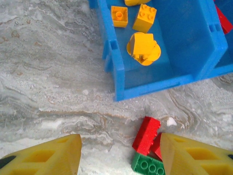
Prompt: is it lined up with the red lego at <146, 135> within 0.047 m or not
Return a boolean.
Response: False

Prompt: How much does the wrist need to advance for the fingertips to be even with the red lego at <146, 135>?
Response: 0.117 m.

